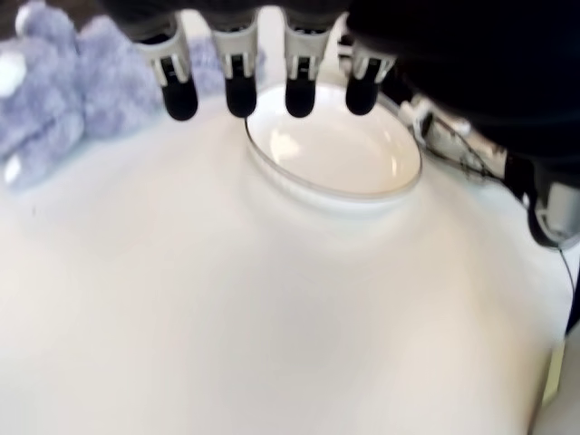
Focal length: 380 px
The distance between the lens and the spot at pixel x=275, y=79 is 0.452m.
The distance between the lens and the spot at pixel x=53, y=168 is 0.293m.
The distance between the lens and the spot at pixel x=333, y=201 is 0.318m.
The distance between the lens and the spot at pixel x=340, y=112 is 0.415m.
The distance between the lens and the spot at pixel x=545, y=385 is 0.259m.
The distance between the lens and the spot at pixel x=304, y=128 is 0.387m.
